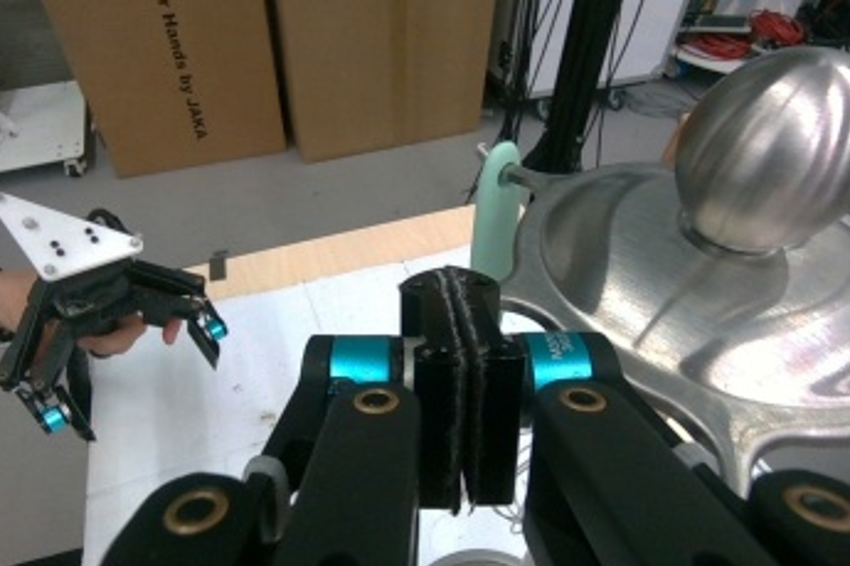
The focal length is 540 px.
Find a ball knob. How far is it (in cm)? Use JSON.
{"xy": [787, 131], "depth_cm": 8.7}
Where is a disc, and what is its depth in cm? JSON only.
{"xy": [656, 284], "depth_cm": 10.4}
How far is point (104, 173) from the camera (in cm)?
198.1
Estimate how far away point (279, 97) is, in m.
2.000
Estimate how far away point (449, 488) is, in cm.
8.6
